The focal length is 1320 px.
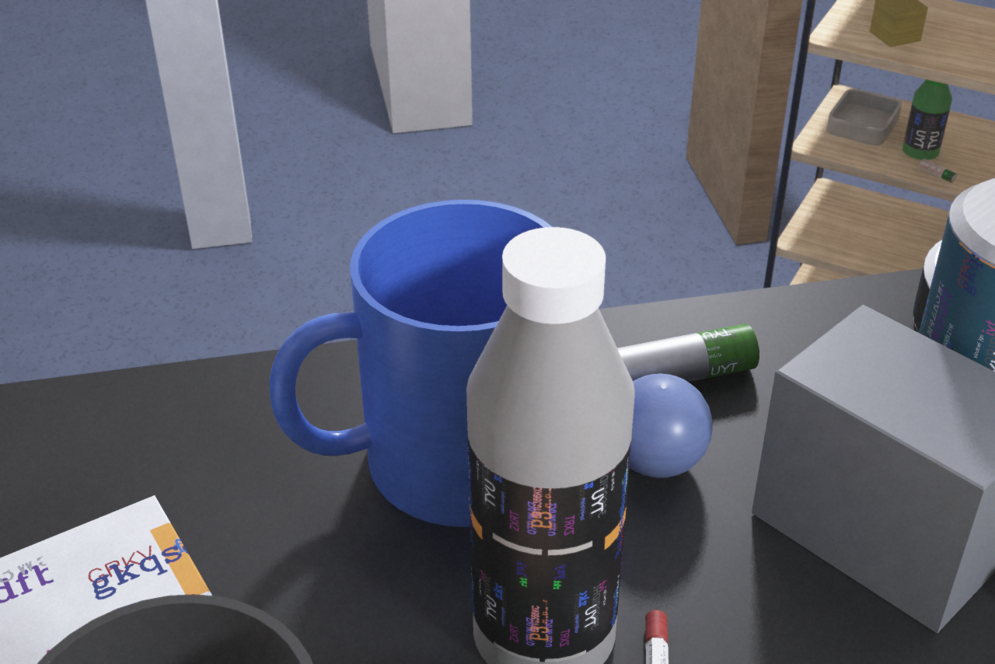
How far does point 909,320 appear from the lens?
63.3 cm

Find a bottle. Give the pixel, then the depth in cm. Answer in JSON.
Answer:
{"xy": [549, 459], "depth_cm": 40.0}

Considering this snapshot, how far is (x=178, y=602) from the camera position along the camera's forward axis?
0.358 meters

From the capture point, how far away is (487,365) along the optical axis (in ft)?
1.326

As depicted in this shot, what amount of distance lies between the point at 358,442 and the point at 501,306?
0.084m

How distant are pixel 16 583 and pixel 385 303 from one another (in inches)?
6.90

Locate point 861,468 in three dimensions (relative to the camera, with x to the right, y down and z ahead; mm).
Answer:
(132, 49, 478)

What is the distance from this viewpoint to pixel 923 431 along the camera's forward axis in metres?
0.462

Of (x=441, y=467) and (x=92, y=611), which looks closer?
(x=92, y=611)

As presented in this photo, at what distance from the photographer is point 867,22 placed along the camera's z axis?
177.8 centimetres

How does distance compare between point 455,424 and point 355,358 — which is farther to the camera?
point 355,358

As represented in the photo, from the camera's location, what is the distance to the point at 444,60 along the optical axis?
2461 millimetres

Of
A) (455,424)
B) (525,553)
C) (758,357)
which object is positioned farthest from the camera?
(758,357)

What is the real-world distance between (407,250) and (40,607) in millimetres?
193

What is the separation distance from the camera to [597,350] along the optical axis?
394mm

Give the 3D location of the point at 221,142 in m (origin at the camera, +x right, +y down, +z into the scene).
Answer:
(-0.445, -0.305, 2.132)

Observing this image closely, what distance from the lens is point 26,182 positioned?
2.419 meters

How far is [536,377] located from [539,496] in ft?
0.139

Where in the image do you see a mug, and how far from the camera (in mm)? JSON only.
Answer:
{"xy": [410, 356], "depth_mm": 481}
